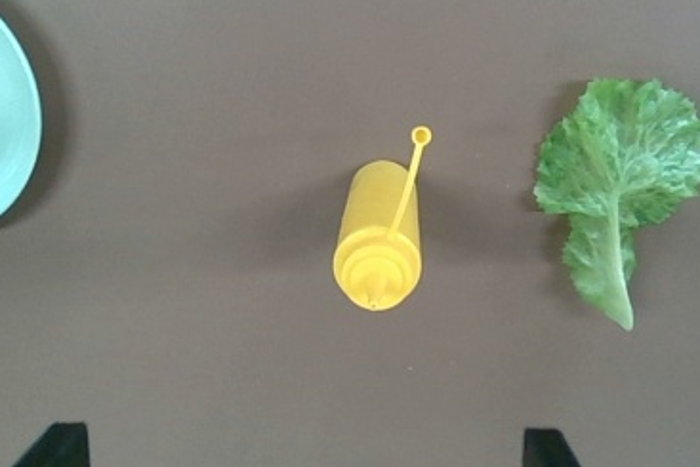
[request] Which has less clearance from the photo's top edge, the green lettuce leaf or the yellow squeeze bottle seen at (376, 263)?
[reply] The green lettuce leaf
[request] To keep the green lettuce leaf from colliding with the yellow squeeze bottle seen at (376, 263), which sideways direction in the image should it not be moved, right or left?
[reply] Left
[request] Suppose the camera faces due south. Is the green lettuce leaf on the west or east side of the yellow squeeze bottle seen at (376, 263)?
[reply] West
